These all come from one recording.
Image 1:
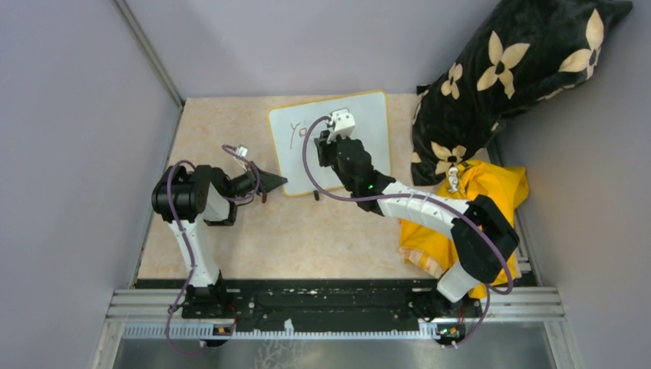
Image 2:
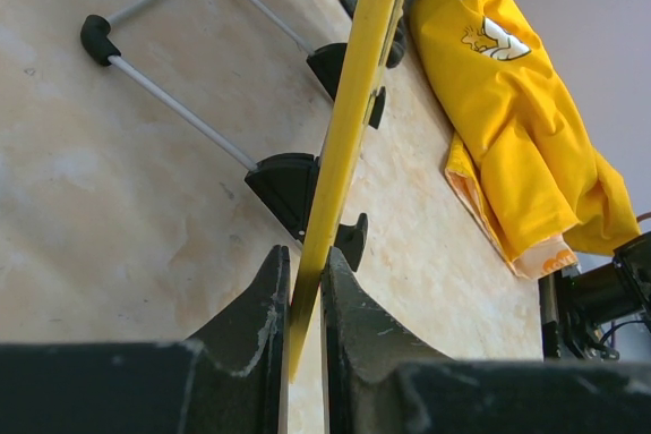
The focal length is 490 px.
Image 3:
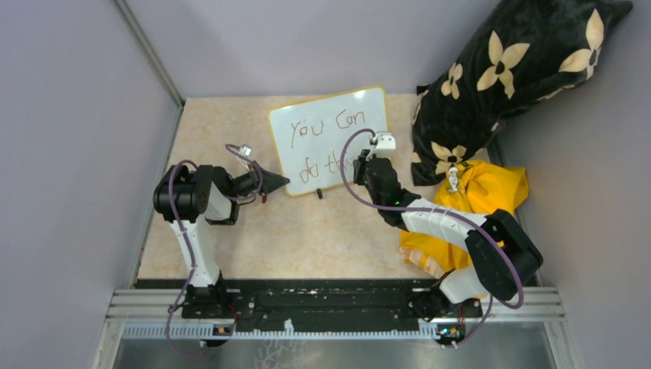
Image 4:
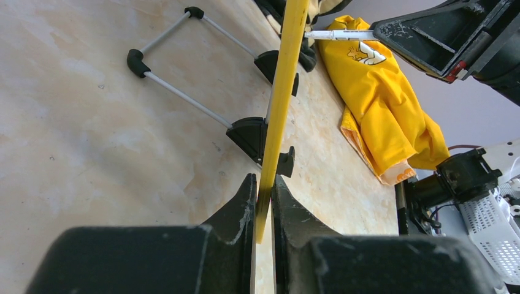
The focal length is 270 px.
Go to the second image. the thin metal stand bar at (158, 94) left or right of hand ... left
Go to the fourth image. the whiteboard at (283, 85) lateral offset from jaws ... 7 millimeters right
